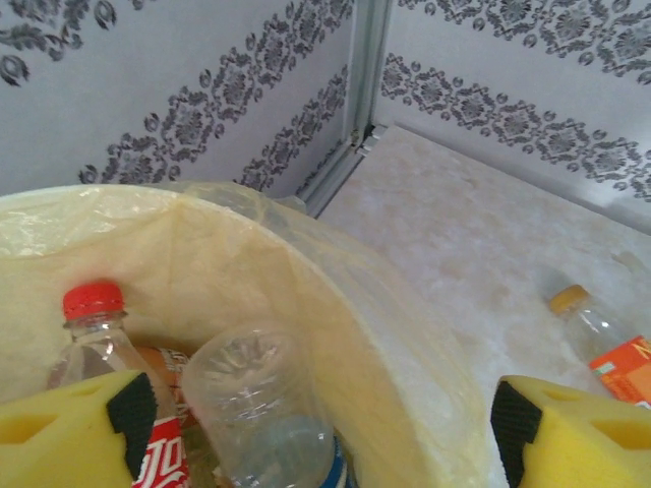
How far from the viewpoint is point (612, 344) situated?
0.443 meters

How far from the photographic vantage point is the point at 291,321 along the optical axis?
198 mm

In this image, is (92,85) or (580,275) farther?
(580,275)

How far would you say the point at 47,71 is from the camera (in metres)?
0.211

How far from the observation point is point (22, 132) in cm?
21.5

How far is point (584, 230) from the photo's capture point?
52.0cm

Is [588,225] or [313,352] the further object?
[588,225]

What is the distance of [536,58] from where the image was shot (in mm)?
448

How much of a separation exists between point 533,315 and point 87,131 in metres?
0.471

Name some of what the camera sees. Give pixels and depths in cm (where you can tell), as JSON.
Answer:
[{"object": "bin", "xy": [350, 305], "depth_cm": 14.4}, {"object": "clear bottle", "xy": [254, 397]}, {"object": "red-capped bottle", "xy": [94, 326], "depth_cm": 21.1}]

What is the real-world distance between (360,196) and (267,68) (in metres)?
0.220

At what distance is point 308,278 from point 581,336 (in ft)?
1.408

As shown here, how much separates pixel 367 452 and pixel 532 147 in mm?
499

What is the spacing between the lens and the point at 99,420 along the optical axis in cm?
7.3

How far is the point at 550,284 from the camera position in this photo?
18.92 inches

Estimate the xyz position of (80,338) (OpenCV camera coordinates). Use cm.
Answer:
(-12.4, 4.7, 20.7)

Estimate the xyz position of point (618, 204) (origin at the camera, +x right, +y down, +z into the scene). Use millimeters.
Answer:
(398, -56, 524)

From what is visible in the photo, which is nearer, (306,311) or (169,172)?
(306,311)
